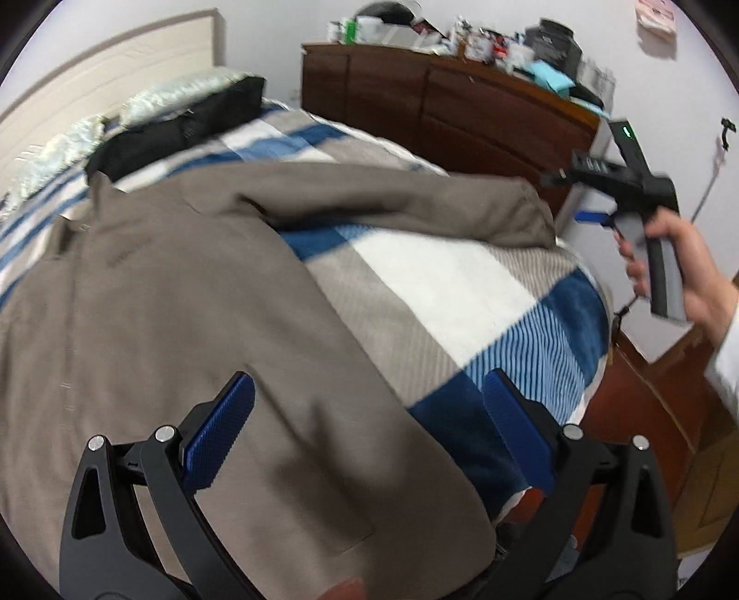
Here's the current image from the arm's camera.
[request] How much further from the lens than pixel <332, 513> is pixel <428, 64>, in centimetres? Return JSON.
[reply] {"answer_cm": 47.1}
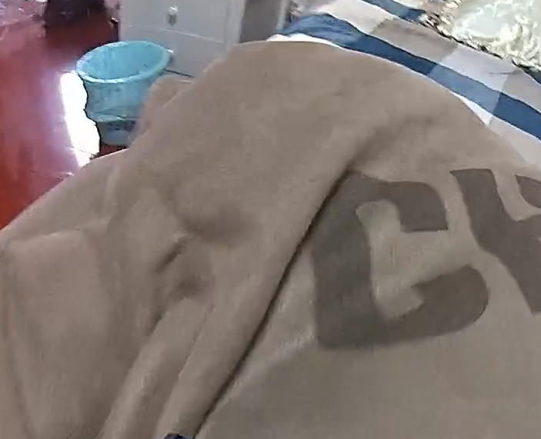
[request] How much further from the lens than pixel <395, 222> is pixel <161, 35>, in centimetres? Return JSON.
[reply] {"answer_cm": 128.4}
